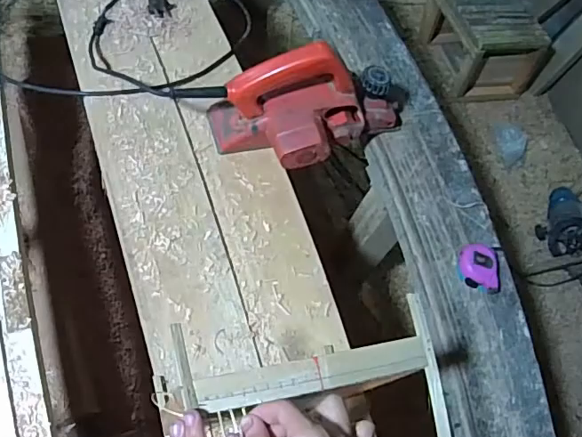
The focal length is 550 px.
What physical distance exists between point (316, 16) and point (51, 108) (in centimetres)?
63.3

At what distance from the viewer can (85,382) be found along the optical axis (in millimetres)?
882

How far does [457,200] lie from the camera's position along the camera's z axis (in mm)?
794

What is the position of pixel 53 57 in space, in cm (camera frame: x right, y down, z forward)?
(-59.8, -45.9, 132.8)

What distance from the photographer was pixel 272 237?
2.330 ft

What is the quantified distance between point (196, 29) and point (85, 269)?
50.1 cm

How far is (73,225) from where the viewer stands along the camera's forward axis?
103.1 cm

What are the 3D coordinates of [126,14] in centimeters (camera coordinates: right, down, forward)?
(-24.2, -34.1, 82.0)

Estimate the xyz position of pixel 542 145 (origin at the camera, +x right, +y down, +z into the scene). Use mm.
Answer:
(797, -265, 1585)

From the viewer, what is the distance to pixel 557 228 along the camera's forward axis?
4.687 feet

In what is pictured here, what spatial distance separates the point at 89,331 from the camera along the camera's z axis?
3.078ft

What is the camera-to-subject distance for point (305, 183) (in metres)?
1.361

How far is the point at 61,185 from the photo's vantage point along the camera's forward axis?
107.0 cm

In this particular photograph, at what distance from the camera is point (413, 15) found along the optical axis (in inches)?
67.73
